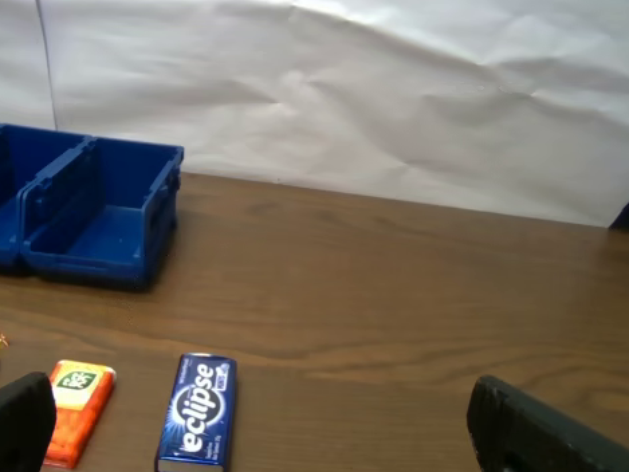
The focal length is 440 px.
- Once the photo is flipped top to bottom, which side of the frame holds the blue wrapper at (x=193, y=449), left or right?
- Left
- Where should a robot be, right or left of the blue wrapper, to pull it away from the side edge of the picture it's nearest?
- Right
